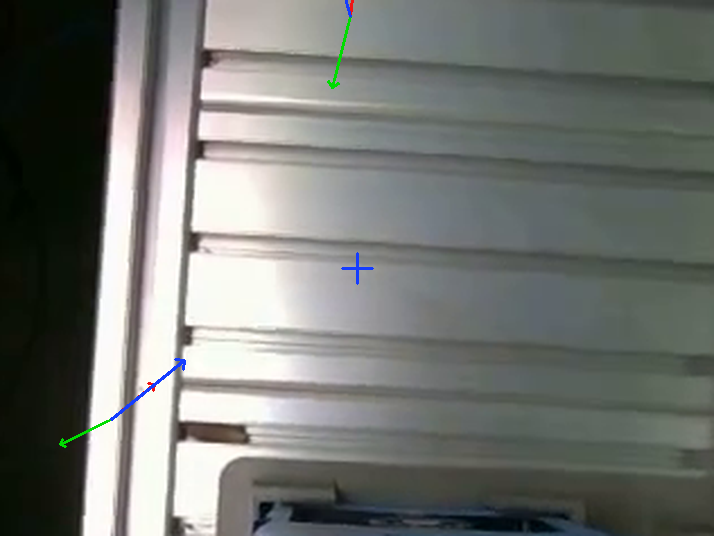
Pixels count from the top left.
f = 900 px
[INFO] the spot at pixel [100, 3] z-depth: 50.1 in
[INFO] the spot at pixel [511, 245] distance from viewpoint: 15.2 in
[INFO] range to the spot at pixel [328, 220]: 15.1 in
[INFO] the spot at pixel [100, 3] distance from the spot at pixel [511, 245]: 41.1 in
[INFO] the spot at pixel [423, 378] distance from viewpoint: 14.7 in
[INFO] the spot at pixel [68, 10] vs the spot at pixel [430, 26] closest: the spot at pixel [430, 26]
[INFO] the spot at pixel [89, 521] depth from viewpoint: 14.1 in
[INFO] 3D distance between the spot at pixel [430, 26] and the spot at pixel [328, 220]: 3.8 in
